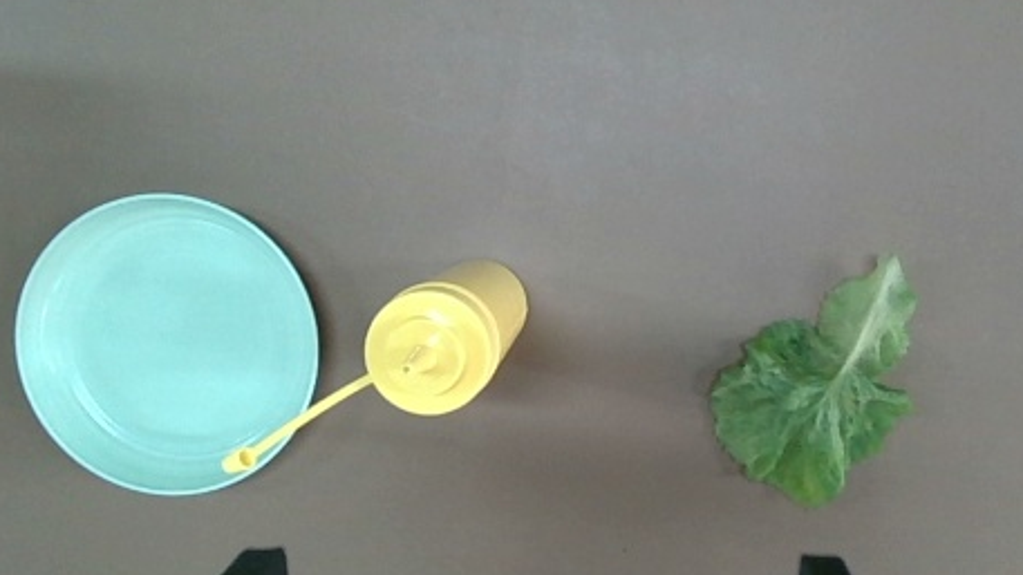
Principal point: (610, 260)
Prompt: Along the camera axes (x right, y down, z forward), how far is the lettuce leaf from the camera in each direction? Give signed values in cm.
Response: (12.9, 10.0, 56.8)

